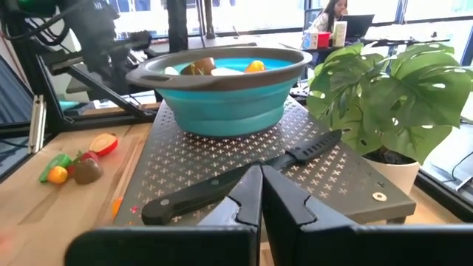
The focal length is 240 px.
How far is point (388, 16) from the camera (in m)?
3.56
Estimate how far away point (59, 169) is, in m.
0.44
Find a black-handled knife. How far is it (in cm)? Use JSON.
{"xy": [202, 194], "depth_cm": 17.6}
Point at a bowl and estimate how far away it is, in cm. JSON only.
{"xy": [225, 106], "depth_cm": 23.1}
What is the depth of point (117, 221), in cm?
17.1
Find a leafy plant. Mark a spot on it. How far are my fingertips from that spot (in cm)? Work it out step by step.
Where the fingertips would meet: pixel (264, 173), depth ≈ 10.9 cm
Leafy plant: pixel (392, 99), depth ≈ 23.8 cm
Forward = object depth − fingertip depth = 23.8 − 10.9 = 12.9 cm
Right of the fingertips ≈ 14.0 cm
Down from the fingertips ≈ -5.2 cm
Total distance = √(forward² + right² + down²) = √(12.9² + 14.0² + (-5.2)²) = 19.7 cm
